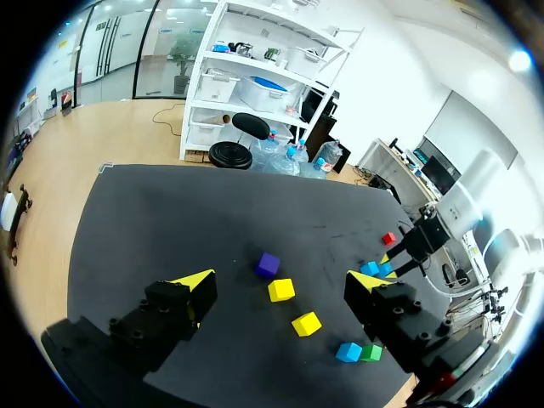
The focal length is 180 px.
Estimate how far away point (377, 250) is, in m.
0.462
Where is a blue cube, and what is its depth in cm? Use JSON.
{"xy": [350, 352], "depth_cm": 20.7}
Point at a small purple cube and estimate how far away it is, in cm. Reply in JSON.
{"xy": [269, 263], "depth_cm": 27.4}
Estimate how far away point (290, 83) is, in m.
1.545
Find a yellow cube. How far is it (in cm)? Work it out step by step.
Pixel: (280, 289)
Opposite edges: (269, 292), (293, 287)
Size in pixels = √((293 - 269)² + (292 - 287)²) = 25 px
Actual size ≈ 3.7 cm
Depth = focal length · actual size / size in pixels = 180 · 3.7 / 25 = 26.6 cm
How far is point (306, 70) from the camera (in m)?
1.105
